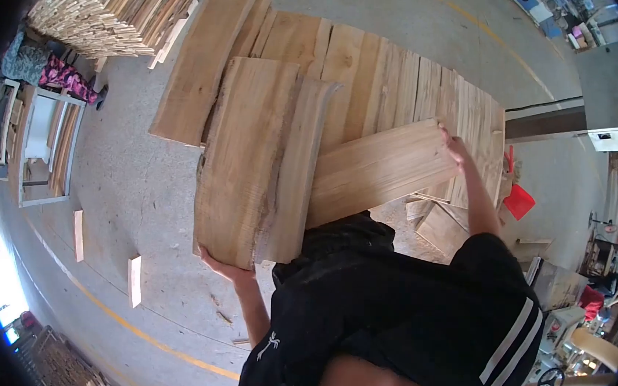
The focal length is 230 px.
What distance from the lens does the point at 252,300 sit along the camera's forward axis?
450 mm

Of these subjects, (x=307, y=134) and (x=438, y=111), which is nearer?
(x=307, y=134)

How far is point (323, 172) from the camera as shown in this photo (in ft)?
1.808

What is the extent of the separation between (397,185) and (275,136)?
33.2 centimetres

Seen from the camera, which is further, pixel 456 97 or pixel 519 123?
pixel 519 123

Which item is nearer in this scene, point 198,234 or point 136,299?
point 198,234

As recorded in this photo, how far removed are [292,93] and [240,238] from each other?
335 millimetres

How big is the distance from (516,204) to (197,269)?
8.698ft

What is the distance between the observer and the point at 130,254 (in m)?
1.428

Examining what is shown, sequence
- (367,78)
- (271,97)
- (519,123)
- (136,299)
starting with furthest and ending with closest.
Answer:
(136,299) → (519,123) → (367,78) → (271,97)

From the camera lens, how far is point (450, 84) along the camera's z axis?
616 millimetres

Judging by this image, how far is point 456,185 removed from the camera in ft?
2.123

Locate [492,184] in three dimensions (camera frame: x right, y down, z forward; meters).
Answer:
(0.731, -0.029, 0.680)

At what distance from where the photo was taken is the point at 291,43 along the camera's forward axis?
54.7 cm

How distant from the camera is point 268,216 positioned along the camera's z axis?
20.44 inches

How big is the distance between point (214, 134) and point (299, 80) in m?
0.227

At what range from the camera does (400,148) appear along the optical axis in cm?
54.9

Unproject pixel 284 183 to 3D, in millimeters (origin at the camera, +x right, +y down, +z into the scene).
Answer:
(-59, -23, 534)

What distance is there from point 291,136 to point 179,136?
0.909 ft

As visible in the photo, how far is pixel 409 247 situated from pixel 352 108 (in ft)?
4.036

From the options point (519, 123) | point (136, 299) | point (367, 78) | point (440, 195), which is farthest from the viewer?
point (136, 299)

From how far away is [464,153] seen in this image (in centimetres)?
46.6

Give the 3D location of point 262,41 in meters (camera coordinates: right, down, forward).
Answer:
(-0.143, -0.442, 0.541)
